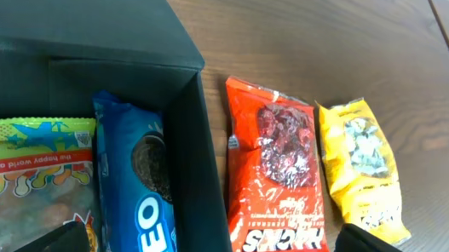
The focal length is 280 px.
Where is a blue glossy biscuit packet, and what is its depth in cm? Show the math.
Position in the image: (133, 174)
Opposite edges: (100, 195), (168, 190)
Size in pixels = √((168 − 100)² + (195 − 190)²) = 68 px
Physical size ≈ 4.1 cm
Depth = focal length × physical size / size in pixels = 280 × 4.1 / 68 = 16.9 cm
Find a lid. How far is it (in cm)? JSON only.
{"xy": [118, 21], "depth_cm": 15.6}
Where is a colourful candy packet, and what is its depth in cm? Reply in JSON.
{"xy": [362, 177], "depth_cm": 28.6}
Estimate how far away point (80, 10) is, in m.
0.150
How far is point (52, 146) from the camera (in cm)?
16.6
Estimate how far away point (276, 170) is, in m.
0.232
